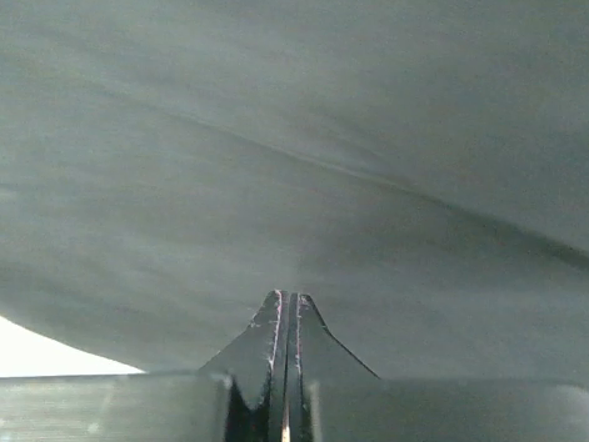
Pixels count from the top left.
<question>Find which of the black t-shirt at x=423, y=132 and the spot at x=203, y=230 lies farther from the camera.</question>
<answer>the spot at x=203, y=230</answer>
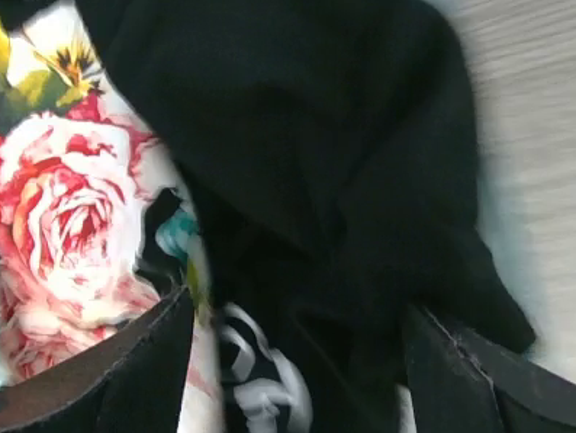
<question>Find which of the bunched black floral t-shirt at x=288, y=93 and the spot at x=575, y=230 lies farther from the camera.</question>
<answer>the spot at x=575, y=230</answer>
